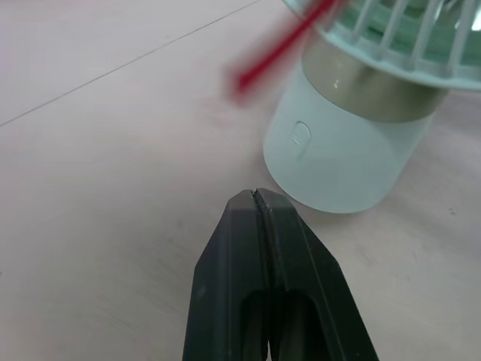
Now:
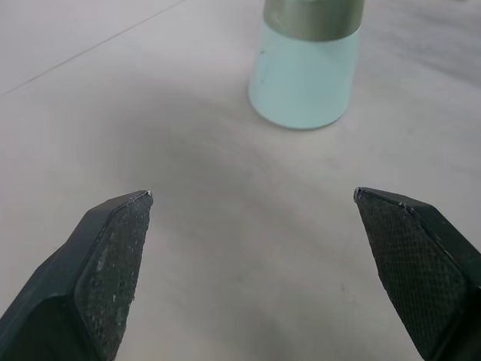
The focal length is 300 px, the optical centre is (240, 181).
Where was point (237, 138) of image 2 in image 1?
hidden
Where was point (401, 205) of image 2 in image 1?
on the gripper
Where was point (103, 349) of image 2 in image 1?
on the gripper
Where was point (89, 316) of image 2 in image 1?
on the gripper
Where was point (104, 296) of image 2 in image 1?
on the gripper
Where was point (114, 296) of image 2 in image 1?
on the gripper
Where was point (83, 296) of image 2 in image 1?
on the gripper
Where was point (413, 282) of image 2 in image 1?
on the gripper
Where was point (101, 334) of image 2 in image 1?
on the gripper
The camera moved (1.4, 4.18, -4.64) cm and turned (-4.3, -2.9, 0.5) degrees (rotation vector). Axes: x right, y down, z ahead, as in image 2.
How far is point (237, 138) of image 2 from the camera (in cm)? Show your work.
Same point in image 1: hidden, so can't triangulate
Estimated depth ~ 21.9 cm
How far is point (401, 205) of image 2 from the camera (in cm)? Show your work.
Same point in image 1: it moves with the camera, so can't triangulate
Estimated depth ~ 7.8 cm
